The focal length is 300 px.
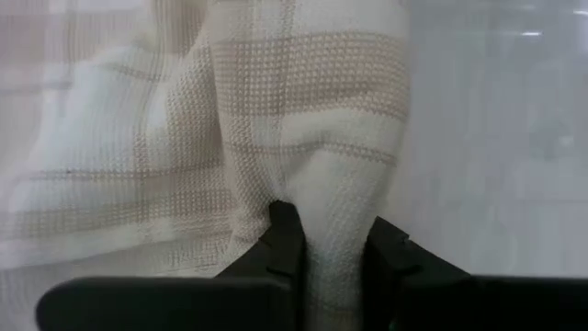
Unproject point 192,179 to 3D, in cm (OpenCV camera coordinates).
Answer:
(-4.0, 0.4, 11.4)

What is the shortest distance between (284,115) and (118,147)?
63 mm

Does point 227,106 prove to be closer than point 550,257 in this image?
Yes

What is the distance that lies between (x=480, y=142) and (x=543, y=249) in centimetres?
5.3

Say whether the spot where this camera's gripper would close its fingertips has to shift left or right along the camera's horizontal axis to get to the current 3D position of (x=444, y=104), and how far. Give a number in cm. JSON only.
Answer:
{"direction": "right", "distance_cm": 5.1}

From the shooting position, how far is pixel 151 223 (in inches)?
4.44

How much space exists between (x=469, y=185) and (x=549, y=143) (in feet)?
0.134

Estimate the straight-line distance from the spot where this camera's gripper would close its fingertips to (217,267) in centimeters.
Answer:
4.4

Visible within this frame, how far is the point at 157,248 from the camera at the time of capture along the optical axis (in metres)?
0.113

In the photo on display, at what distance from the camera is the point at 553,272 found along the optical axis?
4.92 inches

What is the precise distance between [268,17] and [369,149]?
1.90 inches

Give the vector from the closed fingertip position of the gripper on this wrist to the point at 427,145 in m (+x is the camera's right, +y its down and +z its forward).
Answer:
(0.044, -0.029, 0.012)

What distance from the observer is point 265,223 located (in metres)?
0.105

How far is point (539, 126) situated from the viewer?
126mm

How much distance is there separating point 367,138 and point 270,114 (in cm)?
3.1

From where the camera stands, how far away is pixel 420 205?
0.121m

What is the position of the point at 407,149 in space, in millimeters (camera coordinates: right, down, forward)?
(45, -8, 121)

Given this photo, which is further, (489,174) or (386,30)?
(489,174)

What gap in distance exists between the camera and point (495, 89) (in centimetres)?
12.5

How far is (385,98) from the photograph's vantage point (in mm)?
86

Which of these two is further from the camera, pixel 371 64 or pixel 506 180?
pixel 506 180

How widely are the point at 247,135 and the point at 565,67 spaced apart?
0.461 ft

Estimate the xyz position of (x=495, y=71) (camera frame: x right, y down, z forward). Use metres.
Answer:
(0.085, -0.042, 0.125)

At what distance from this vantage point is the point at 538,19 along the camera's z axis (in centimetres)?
12.8
